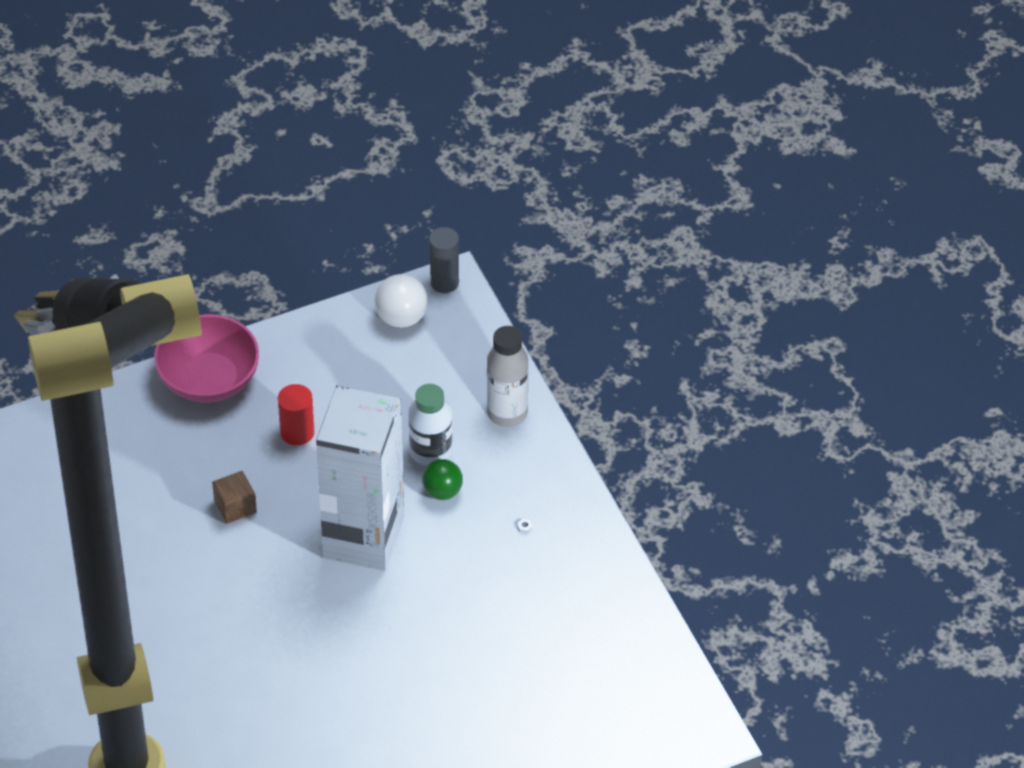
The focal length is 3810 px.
From the viewpoint of this photo, the ball located at <442, 479> is 392 centimeters away.
From the lens, the point at <380, 333> is about 409 centimeters away.
As far as I can tell, the cube located at <234, 497> is 391 centimeters from the camera.
Between the cube located at <234, 497> and the bottle located at <430, 425>, the distance is 21 centimeters.
